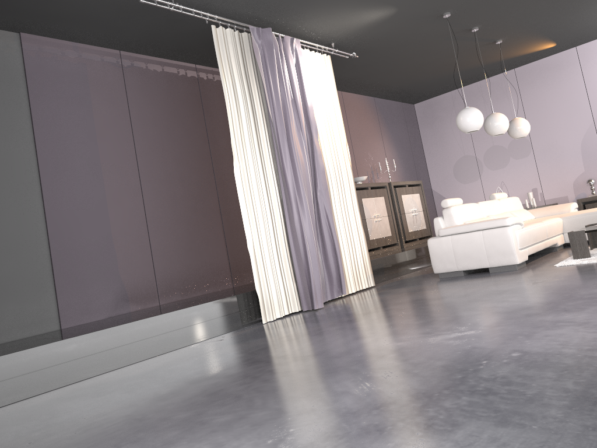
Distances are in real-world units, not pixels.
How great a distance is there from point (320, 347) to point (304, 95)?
314 cm

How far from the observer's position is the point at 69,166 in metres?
4.81

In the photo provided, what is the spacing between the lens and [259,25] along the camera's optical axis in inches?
216

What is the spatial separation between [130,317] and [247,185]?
154cm

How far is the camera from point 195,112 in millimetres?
6072

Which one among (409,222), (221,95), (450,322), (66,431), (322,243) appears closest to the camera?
(66,431)

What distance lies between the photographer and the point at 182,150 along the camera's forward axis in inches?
229

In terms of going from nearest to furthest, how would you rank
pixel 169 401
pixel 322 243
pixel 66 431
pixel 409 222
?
pixel 66 431
pixel 169 401
pixel 322 243
pixel 409 222

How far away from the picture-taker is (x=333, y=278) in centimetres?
535

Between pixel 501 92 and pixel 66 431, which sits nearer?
pixel 66 431

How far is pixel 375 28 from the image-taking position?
20.2 ft

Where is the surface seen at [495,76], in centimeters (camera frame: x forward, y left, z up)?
(930, -355, 220)

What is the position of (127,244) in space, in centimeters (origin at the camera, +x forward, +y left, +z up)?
(509, 168, -46)

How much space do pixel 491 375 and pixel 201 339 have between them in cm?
282

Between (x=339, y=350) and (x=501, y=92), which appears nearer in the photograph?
(x=339, y=350)

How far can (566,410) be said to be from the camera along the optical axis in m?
1.54

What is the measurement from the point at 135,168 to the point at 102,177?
38 centimetres

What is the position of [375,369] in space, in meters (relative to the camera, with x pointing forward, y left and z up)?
(2.41, -0.36, -0.80)

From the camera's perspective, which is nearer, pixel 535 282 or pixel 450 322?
pixel 450 322

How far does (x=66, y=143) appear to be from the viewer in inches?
190

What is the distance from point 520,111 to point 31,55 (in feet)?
25.2

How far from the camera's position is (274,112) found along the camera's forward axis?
514 centimetres

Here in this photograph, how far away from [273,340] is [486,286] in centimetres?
195
